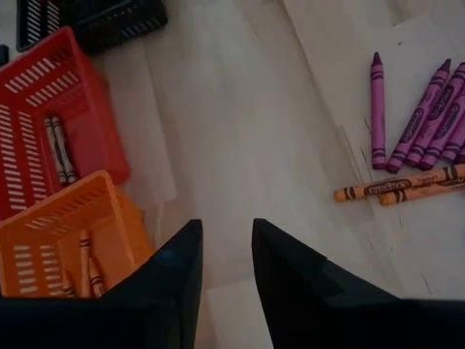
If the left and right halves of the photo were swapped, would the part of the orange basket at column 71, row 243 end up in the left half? no
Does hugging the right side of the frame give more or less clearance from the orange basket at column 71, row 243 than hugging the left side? more
